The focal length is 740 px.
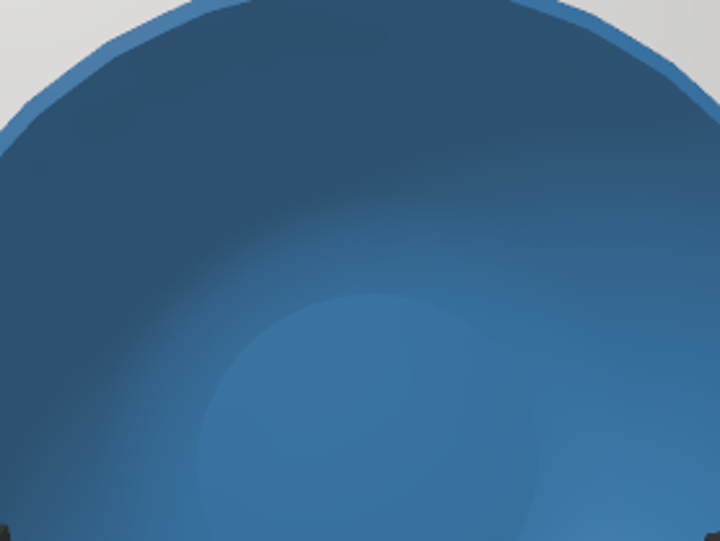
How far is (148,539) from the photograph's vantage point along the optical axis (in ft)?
0.483

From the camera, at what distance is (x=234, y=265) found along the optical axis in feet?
0.490

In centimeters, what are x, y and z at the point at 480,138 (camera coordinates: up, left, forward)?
(2.5, -2.3, 13.8)

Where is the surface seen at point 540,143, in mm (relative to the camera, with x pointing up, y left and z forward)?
(24, -34, 135)

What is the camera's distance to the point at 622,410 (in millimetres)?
153

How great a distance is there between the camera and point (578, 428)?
0.158m

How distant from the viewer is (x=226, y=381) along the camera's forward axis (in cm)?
15.3

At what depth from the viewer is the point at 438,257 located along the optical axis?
156 millimetres

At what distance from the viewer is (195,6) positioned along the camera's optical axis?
10.6 centimetres

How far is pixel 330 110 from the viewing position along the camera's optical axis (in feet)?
0.436

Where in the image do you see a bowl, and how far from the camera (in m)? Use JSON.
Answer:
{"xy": [366, 379], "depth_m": 0.156}
